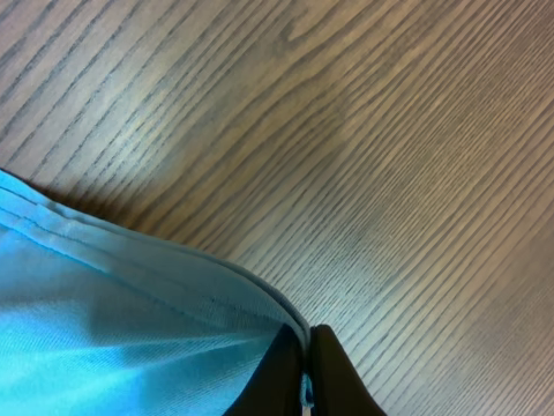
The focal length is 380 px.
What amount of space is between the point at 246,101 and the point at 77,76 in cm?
8.6

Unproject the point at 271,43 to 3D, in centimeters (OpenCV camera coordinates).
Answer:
(-0.3, -9.3, 21.1)

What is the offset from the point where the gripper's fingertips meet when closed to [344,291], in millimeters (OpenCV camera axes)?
(40, 23, 160)

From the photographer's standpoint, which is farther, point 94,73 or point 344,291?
point 344,291

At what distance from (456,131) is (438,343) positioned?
16.2 centimetres

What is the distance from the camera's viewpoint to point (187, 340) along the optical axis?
0.220 m

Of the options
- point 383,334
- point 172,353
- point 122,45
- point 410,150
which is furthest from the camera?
point 383,334

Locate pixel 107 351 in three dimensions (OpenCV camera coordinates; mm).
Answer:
(-94, 80, 216)

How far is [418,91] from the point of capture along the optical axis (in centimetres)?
23.3

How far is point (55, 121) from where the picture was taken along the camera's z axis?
0.658 ft

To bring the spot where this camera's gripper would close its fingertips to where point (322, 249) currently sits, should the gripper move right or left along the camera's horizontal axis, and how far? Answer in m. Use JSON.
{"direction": "right", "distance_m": 0.023}

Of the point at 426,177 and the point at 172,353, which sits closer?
the point at 172,353

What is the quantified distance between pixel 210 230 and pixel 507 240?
0.721 ft

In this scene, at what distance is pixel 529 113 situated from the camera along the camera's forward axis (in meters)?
0.251

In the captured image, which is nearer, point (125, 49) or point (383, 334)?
point (125, 49)

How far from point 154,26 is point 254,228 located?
123 millimetres

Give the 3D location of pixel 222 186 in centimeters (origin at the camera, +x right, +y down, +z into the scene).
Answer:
(-3.2, -1.3, 22.4)

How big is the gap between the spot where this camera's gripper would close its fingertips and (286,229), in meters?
0.144

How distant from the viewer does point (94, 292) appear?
0.702ft

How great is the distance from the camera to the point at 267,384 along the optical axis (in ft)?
0.209

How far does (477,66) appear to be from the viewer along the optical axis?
0.236m

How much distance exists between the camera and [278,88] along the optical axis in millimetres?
217

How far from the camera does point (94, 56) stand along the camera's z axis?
0.197 metres

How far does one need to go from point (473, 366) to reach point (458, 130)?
193mm

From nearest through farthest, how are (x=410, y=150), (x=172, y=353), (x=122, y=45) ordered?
(x=122, y=45)
(x=172, y=353)
(x=410, y=150)

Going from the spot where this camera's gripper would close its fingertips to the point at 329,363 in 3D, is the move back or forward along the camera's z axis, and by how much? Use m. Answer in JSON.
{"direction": "back", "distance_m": 0.025}
